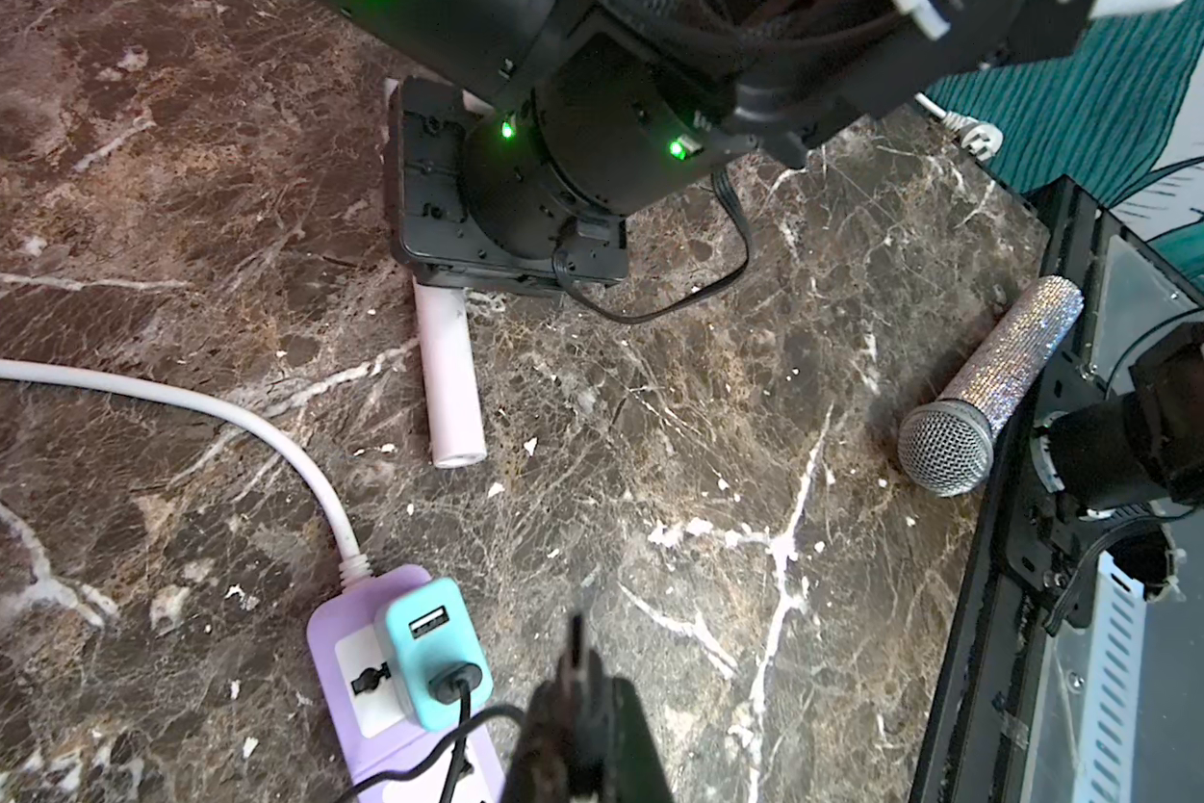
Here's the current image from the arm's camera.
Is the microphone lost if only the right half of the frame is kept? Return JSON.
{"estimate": "no"}
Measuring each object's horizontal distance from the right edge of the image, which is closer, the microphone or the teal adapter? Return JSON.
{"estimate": "the microphone"}
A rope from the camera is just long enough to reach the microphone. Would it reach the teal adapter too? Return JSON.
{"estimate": "yes"}
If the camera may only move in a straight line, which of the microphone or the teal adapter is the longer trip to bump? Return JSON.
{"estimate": "the microphone"}
